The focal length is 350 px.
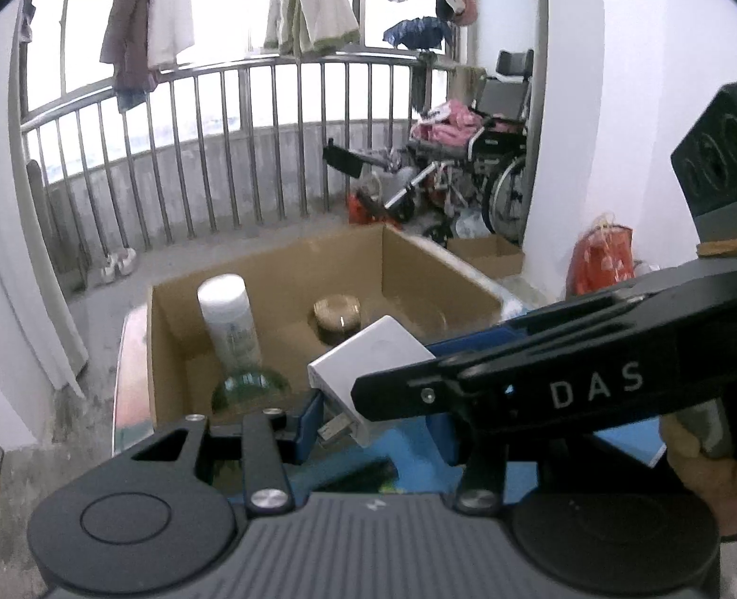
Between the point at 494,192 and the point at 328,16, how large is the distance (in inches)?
45.54

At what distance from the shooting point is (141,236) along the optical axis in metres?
1.950

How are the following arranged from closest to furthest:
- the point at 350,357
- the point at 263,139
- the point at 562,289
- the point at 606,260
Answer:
the point at 350,357 → the point at 606,260 → the point at 562,289 → the point at 263,139

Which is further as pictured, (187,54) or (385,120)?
(385,120)

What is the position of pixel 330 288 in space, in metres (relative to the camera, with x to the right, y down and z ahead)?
(-0.051, -0.015, 0.473)

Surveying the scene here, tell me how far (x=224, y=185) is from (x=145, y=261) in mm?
684

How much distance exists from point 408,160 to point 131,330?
1.680m

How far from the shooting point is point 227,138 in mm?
1867

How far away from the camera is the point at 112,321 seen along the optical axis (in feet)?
4.301

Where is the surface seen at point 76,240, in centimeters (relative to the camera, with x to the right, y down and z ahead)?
(-193.1, -42.1, 173.1)

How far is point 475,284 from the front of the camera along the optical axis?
342 millimetres

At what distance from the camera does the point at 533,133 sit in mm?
1392

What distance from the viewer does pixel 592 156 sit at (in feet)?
3.455

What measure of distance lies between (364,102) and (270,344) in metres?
2.100

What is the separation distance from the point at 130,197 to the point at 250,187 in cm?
80.1

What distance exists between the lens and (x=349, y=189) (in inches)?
91.71

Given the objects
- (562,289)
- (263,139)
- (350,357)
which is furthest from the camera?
(263,139)

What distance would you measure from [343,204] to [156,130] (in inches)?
53.39

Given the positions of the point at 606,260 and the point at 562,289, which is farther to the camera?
the point at 562,289

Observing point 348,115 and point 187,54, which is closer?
point 187,54

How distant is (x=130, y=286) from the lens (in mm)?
1571

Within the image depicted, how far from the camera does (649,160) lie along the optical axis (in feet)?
3.721

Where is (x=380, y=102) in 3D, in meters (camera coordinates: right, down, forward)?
(0.077, -1.305, 2.084)
